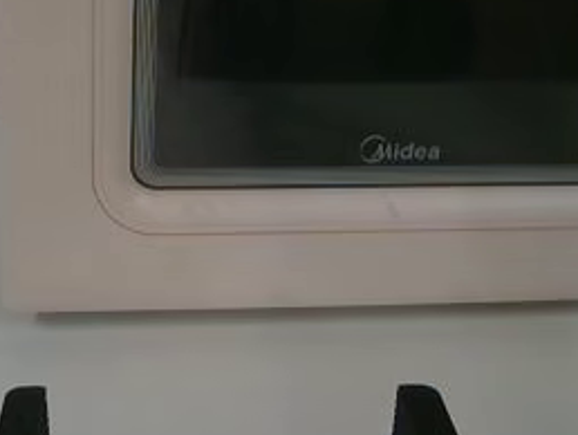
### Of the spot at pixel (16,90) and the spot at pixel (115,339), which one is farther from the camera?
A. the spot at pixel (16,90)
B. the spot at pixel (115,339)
B

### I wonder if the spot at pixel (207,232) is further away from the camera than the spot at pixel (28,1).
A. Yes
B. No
A

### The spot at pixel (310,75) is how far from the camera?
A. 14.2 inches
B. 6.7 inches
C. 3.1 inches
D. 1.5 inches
A

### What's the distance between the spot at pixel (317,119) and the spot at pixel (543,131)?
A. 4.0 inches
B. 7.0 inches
A

